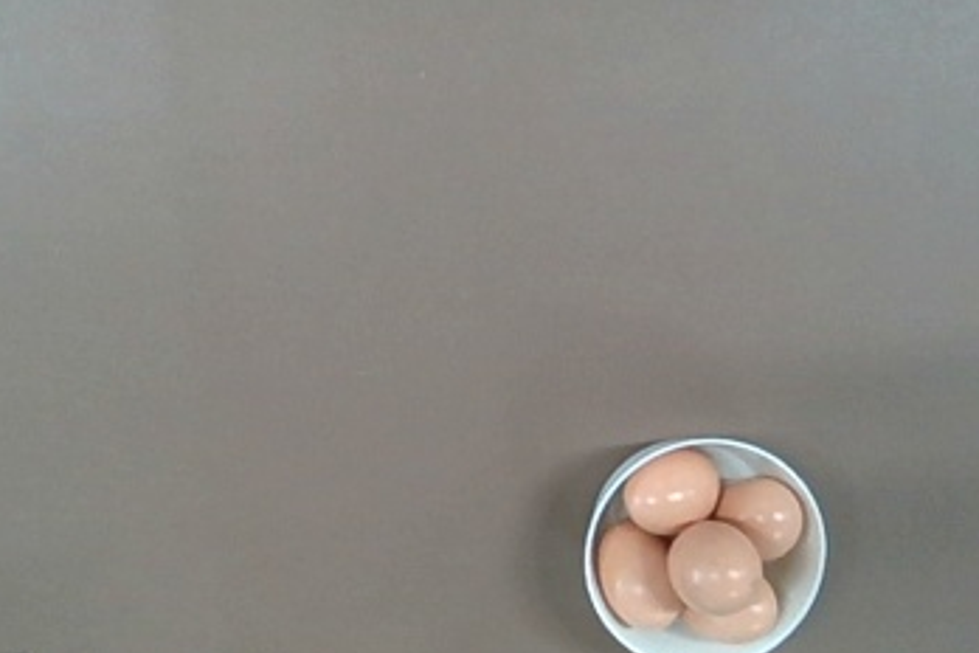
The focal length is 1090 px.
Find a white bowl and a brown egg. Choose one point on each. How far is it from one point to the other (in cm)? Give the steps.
White bowl: pixel (797, 575), depth ≈ 54.5 cm
Brown egg: pixel (670, 496), depth ≈ 52.7 cm
Gap across the image ≈ 8.1 cm
Depth gap = 54.5 - 52.7 = 1.8 cm
Total distance = sqrt(gap across the image^2 + depth gap^2) = sqrt(8.1^2 + 1.8^2) = 8.3 cm
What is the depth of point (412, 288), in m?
0.555
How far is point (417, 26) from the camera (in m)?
0.540
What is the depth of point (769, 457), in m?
0.533
